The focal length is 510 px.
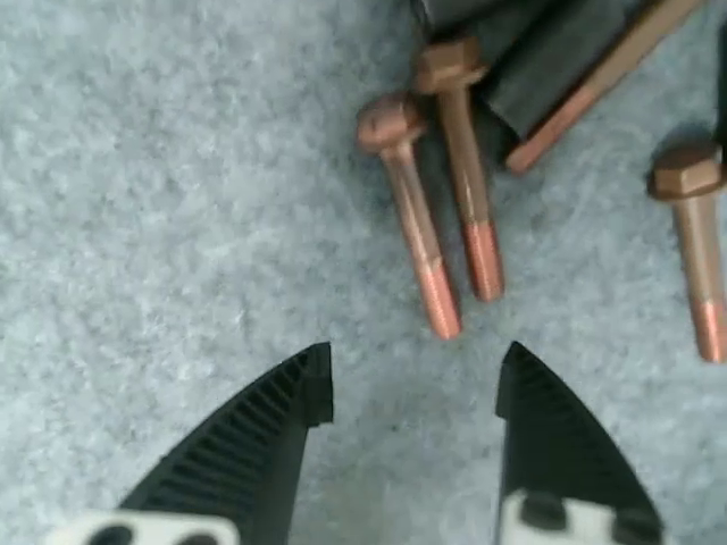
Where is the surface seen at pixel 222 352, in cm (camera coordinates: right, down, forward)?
(-4.7, 2.7, 17.2)

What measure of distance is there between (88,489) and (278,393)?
0.129 metres

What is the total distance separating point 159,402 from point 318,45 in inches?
5.05

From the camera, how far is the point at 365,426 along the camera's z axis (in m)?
0.185

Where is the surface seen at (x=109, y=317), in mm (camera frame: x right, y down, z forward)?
(-81, 15, 166)

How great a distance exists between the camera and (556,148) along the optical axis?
14.7 cm

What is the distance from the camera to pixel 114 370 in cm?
17.4

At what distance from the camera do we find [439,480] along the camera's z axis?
196mm

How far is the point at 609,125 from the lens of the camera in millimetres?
145

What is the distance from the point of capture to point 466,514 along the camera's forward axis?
0.203m

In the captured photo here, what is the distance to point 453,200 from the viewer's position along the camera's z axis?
0.153 m

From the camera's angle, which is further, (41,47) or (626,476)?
(41,47)

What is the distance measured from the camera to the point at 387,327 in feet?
0.556

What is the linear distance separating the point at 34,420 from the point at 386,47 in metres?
0.171

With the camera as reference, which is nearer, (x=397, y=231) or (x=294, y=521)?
(x=397, y=231)

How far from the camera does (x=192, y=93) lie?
14.0 centimetres

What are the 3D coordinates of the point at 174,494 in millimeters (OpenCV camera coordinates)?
(-30, 35, 82)

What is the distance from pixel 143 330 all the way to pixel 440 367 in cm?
9.9

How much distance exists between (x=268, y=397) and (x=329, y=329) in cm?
6.1

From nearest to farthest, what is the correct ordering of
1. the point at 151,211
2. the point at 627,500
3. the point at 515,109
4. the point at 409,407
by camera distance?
the point at 627,500 → the point at 515,109 → the point at 151,211 → the point at 409,407

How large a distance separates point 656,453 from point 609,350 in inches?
2.07

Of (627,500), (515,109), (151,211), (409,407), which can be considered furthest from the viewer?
(409,407)

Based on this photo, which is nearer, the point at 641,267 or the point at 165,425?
the point at 641,267
